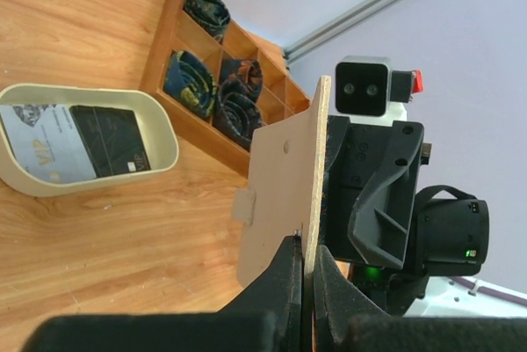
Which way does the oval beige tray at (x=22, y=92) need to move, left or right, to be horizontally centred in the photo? right
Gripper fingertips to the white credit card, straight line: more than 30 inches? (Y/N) N
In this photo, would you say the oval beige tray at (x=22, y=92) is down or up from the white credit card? up
